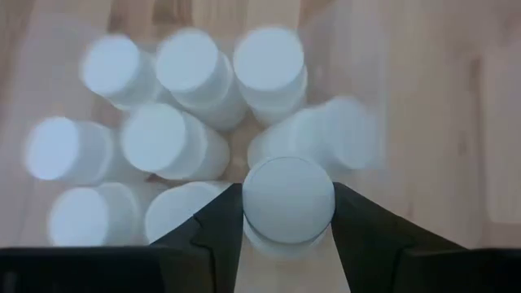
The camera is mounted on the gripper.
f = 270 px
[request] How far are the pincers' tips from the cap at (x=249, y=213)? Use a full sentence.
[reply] From the end effector fingertips to the cap at (x=249, y=213) it is 2.1 cm.
